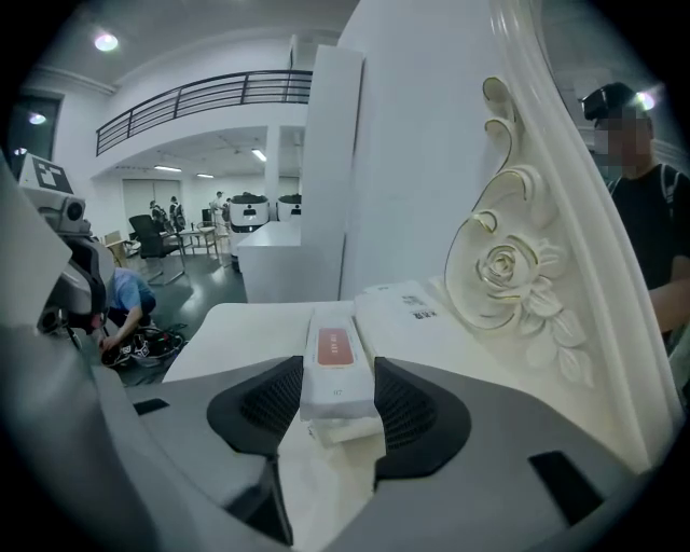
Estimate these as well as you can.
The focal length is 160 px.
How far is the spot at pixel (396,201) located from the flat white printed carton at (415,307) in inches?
roughly 12.0 inches
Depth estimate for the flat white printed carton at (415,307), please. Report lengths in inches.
roughly 8.4 inches
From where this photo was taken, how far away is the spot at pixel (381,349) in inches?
roughly 6.2 inches
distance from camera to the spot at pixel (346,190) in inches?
roughly 30.4 inches
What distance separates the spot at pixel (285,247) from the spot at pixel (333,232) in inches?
roughly 10.9 inches
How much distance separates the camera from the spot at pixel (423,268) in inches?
roughly 11.2 inches
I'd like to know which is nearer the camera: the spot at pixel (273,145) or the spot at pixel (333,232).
the spot at pixel (333,232)
